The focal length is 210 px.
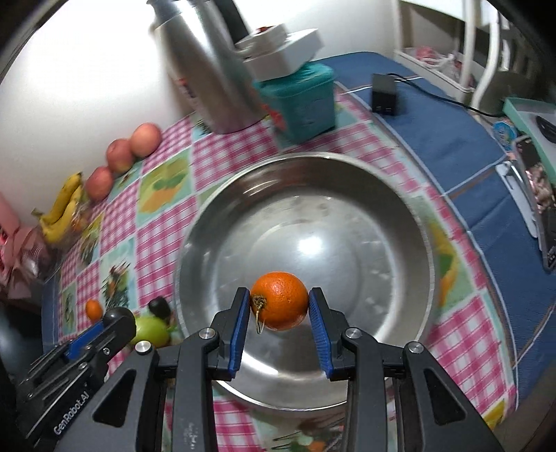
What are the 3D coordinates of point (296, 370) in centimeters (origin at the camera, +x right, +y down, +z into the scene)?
(1.6, 11.3, 15.9)

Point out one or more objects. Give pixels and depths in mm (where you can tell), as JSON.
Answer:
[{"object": "steel bowl", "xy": [348, 209], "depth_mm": 199}, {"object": "blue cloth", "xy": [452, 132]}]

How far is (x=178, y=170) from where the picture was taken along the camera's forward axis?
11.81 inches

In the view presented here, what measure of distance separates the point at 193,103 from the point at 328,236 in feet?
0.901

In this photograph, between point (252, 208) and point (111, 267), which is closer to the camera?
point (252, 208)

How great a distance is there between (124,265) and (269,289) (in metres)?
0.278

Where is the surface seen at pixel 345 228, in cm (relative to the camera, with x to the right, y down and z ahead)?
(6.4, -1.0, 19.5)

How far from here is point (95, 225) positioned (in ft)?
1.117

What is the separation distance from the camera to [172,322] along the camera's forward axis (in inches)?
8.25

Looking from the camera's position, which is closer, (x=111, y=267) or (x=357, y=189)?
(x=357, y=189)

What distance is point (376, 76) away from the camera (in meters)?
0.222

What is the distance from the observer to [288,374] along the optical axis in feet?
0.518

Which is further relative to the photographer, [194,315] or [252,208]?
[252,208]

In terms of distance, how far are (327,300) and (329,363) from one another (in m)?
0.115

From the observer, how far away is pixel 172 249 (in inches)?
9.69

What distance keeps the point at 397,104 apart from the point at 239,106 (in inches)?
9.40

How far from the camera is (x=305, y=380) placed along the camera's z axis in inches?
5.90

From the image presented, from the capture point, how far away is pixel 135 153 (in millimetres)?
348
